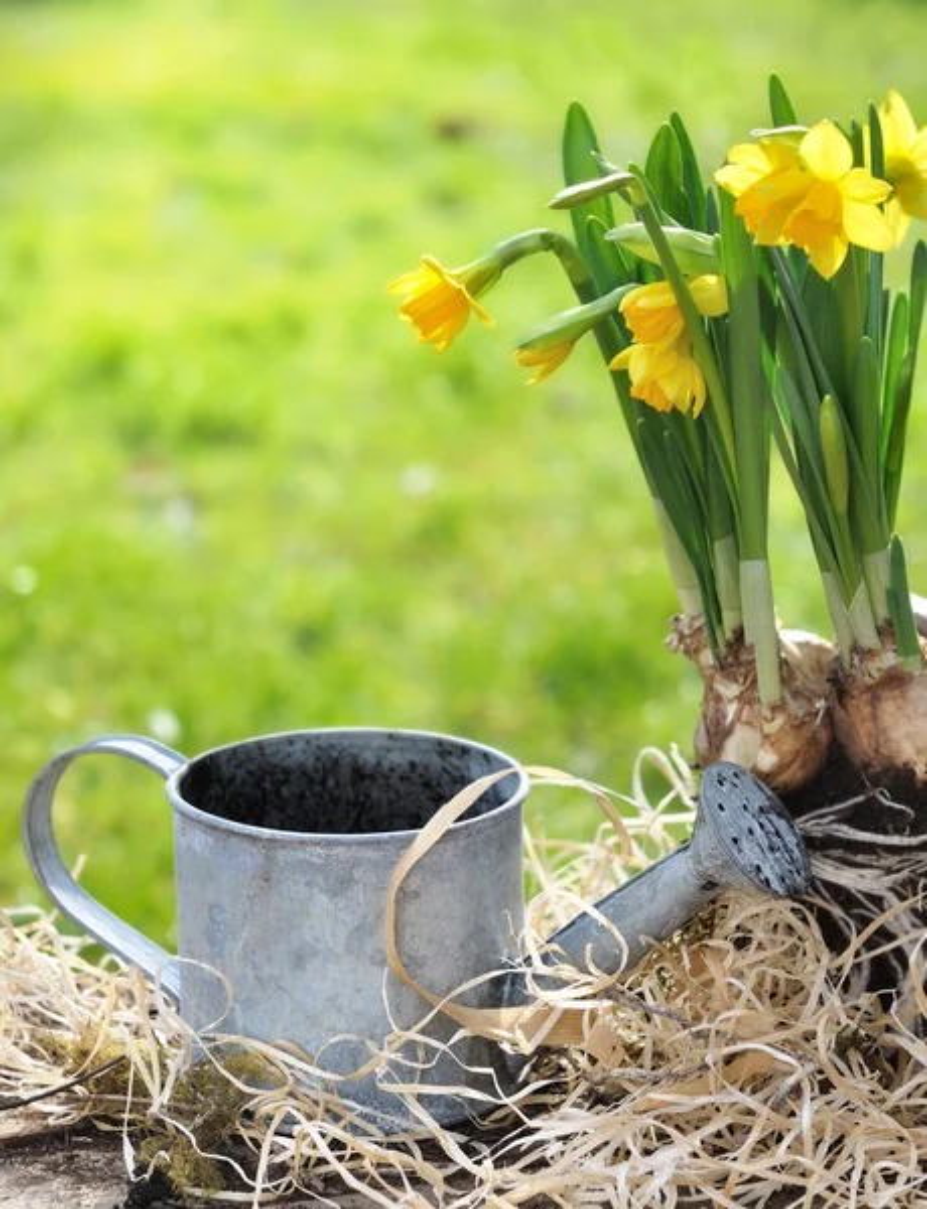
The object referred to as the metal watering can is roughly 19.7 centimeters long.
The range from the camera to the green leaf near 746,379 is 68.5 centimeters.
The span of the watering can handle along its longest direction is 7.9 centimeters.
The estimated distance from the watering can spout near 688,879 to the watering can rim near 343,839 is 9.1 centimeters.
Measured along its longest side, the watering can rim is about 9.5 centimeters.
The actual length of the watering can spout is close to 8.6 centimeters.
